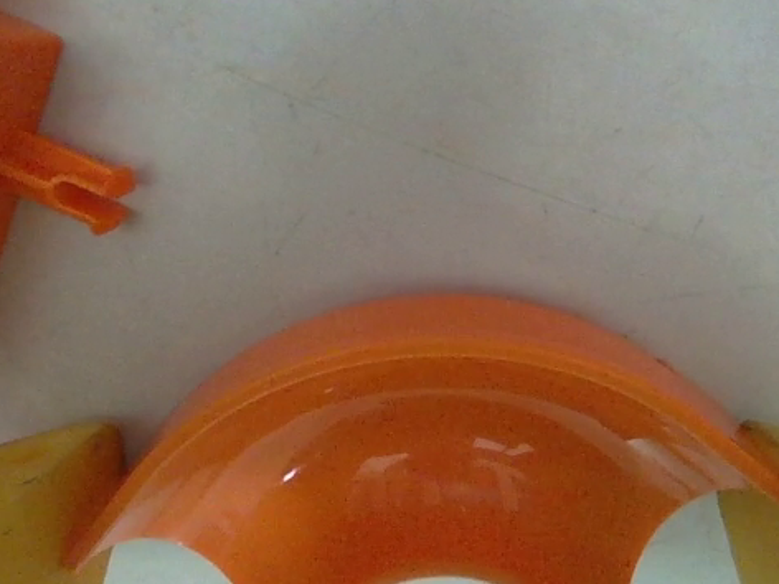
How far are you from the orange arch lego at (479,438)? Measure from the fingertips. 0.5 inches
